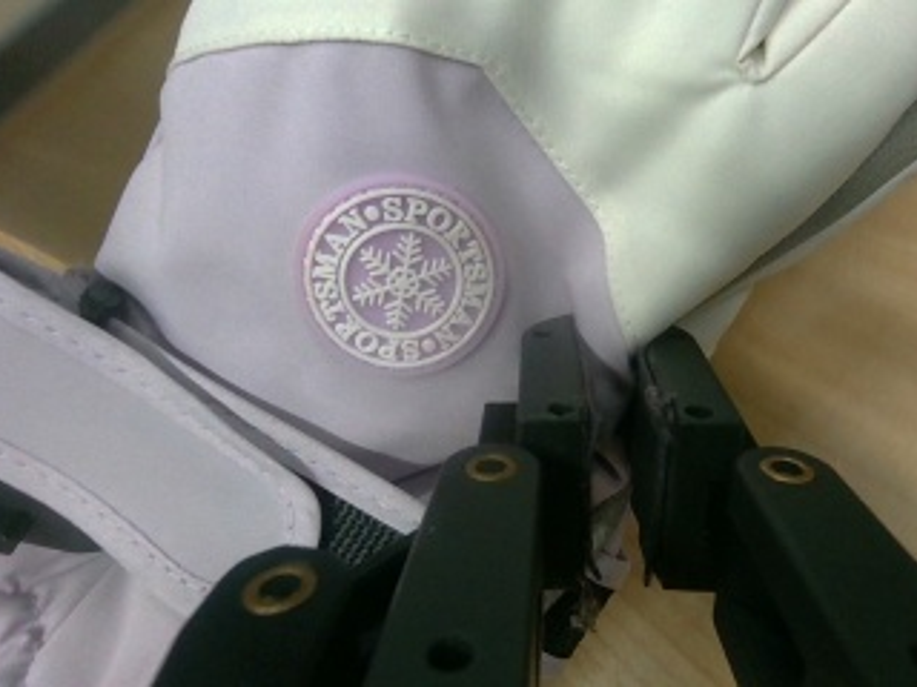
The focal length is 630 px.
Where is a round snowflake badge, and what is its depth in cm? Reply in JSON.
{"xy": [405, 290], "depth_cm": 9.0}
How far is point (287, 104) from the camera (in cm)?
8.3
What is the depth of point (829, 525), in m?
0.06
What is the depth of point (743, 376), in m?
0.18
